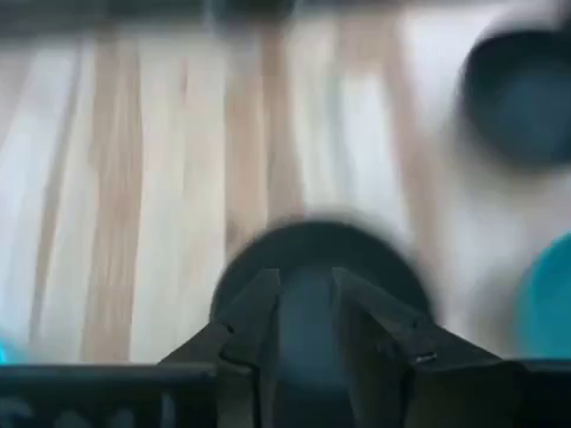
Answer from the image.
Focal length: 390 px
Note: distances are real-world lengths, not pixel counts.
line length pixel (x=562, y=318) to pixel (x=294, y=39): 40.1 centimeters.
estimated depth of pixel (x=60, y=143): 43.2 centimeters.
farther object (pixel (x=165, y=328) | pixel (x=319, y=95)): Pixel (x=319, y=95).
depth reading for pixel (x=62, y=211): 39.9 centimeters.
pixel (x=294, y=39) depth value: 47.9 centimeters.
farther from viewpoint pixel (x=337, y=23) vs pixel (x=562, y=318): Pixel (x=337, y=23).
